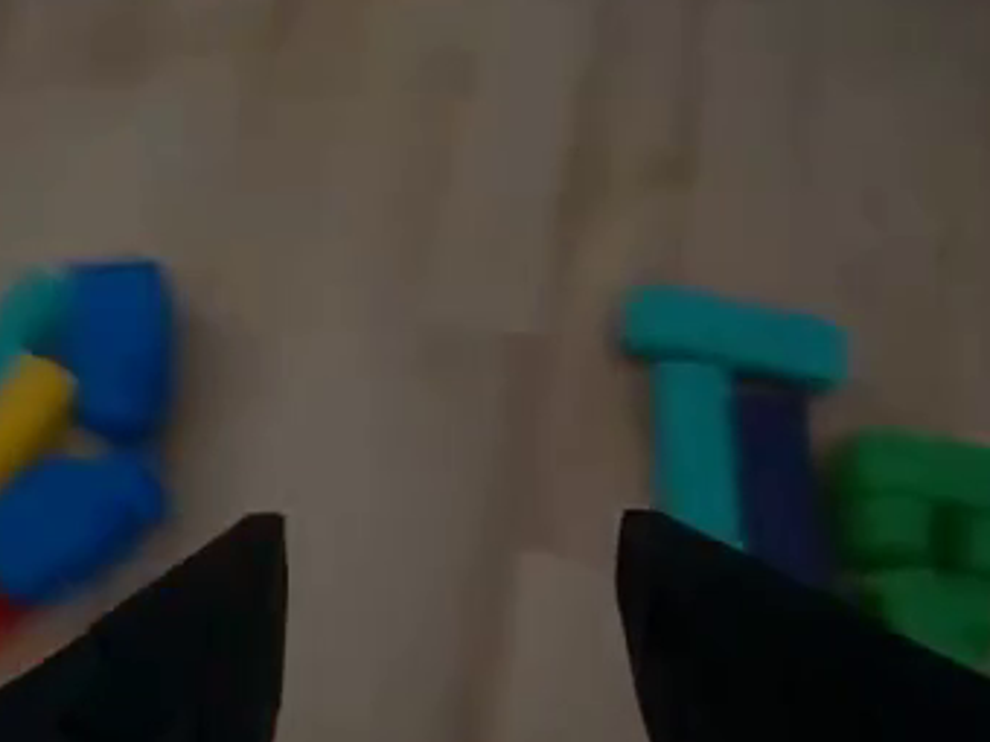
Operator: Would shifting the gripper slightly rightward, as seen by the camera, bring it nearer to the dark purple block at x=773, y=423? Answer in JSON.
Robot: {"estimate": "yes"}
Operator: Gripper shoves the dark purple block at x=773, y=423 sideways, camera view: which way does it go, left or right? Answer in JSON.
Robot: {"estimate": "right"}
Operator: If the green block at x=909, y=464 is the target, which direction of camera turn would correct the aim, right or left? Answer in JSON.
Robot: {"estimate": "right"}
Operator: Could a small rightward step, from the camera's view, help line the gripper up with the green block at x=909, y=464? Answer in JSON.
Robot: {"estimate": "yes"}
